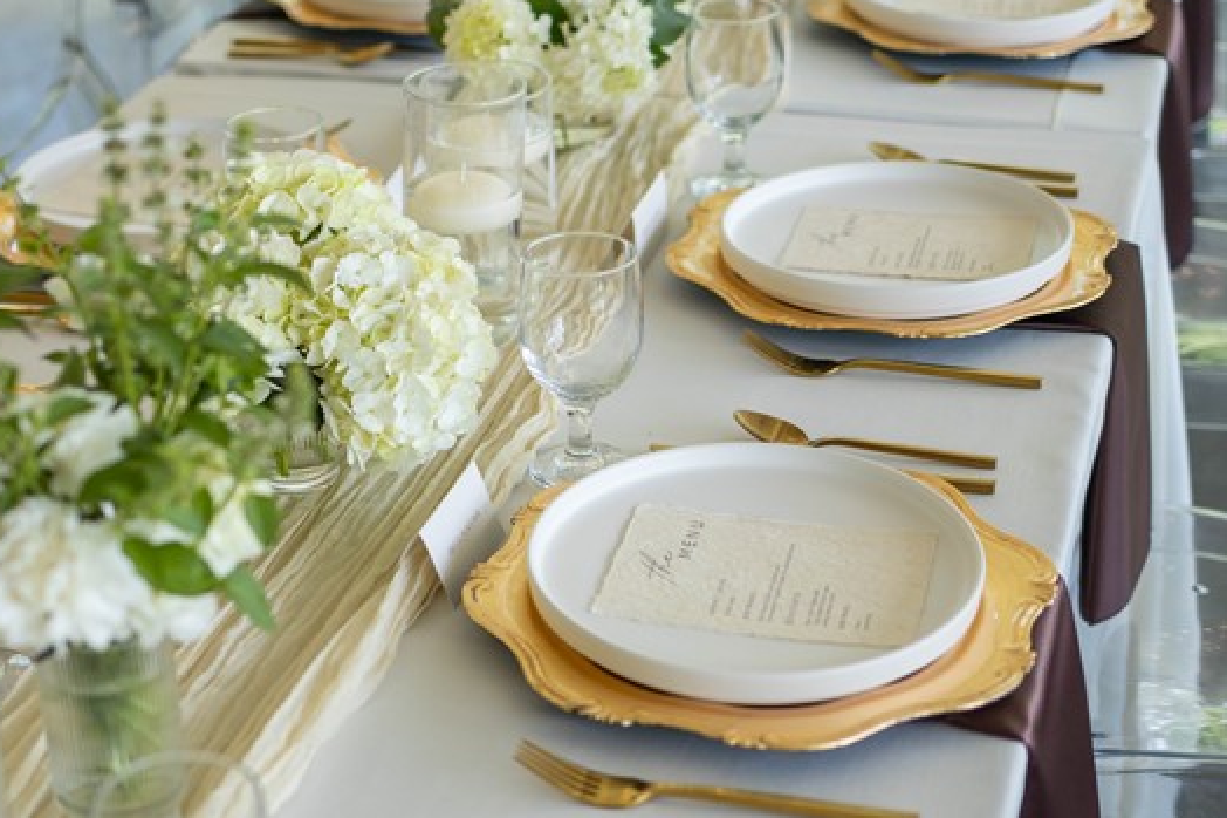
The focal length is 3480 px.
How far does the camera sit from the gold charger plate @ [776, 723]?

That's 1.719 metres.

